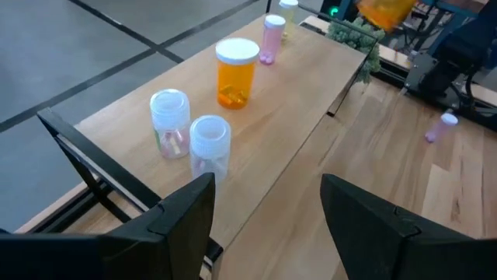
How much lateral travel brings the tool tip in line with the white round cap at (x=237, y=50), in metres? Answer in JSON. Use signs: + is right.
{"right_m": -0.024}
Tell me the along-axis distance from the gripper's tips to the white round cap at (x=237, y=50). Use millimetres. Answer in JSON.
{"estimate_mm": 179}
